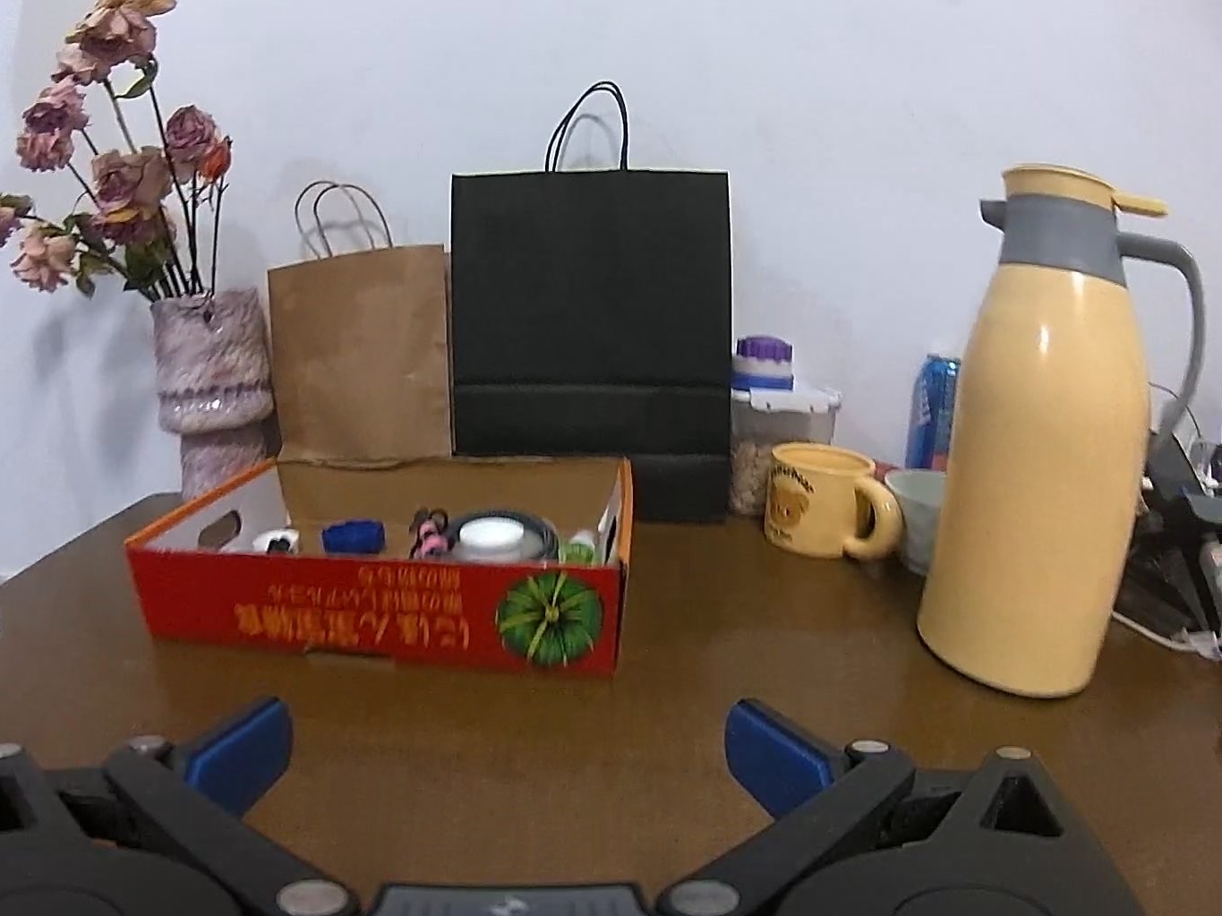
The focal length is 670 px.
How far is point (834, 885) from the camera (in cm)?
5.4
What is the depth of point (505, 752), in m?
0.317
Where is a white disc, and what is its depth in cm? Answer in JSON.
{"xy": [492, 536], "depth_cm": 43.6}
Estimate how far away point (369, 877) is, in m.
0.240
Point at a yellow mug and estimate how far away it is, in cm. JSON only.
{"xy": [824, 514], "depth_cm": 51.4}
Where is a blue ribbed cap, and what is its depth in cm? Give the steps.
Pixel: (354, 536)
Endpoints: (320, 537), (385, 537)
Size in pixels = 385 − 320 = 65 px
Actual size ≈ 5.5 cm
Distance from the camera = focal length × actual size / size in pixels = 670 × 5.5 / 65 = 56.7 cm
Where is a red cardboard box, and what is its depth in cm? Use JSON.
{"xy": [376, 617], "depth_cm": 38.4}
